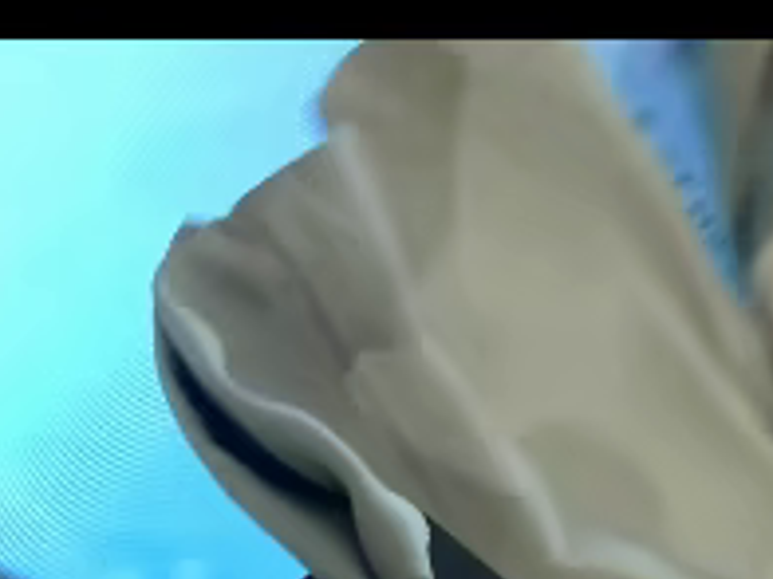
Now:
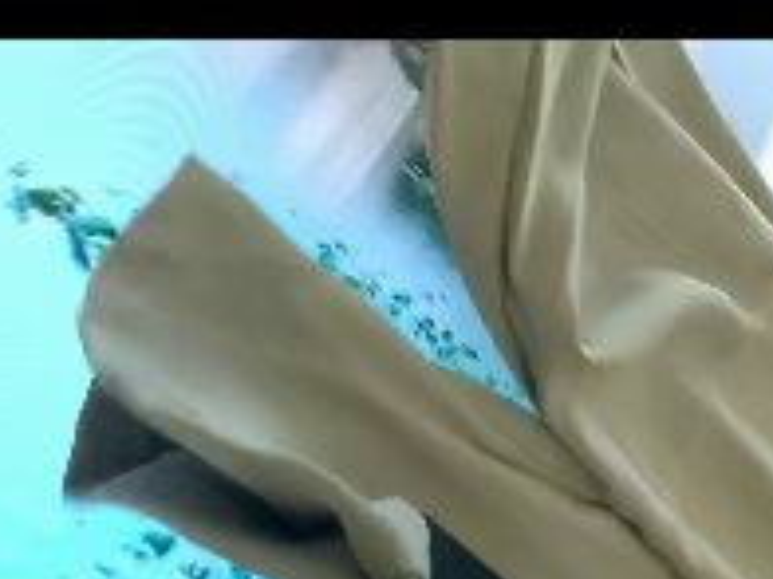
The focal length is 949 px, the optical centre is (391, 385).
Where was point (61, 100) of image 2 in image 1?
out of view
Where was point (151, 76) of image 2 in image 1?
out of view
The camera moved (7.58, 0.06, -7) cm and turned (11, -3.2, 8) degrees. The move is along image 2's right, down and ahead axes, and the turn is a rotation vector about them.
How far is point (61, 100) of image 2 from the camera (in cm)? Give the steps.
Same point in image 1: out of view, so can't triangulate
Estimated depth: about 29.3 cm
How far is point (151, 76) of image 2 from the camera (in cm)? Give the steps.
Same point in image 1: out of view, so can't triangulate
Estimated depth: about 31.0 cm
